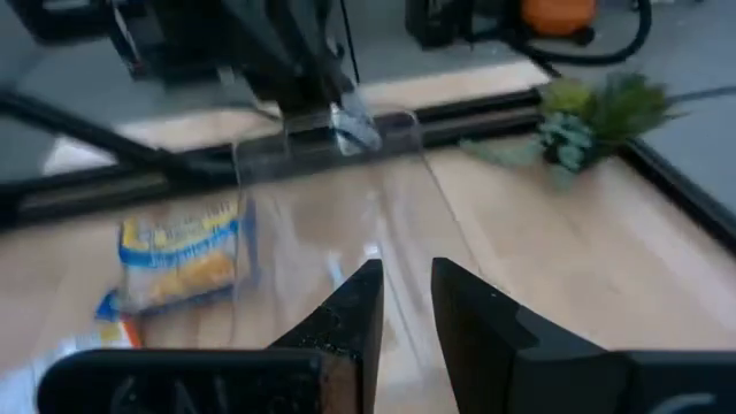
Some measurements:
- nearer of pixel (618, 252) and pixel (491, 393): pixel (491, 393)
- d_depth(pixel (474, 179), pixel (148, 292)) (centimetres): 10
- farther one between pixel (512, 219) and pixel (248, 117): pixel (248, 117)
- viewer distance to pixel (677, 214) (centimetres): 35
- spatial distance pixel (248, 117) to pixel (474, 179) (centimetres): 29
- pixel (677, 214) ↔ pixel (618, 252) distance (centimetres): 9
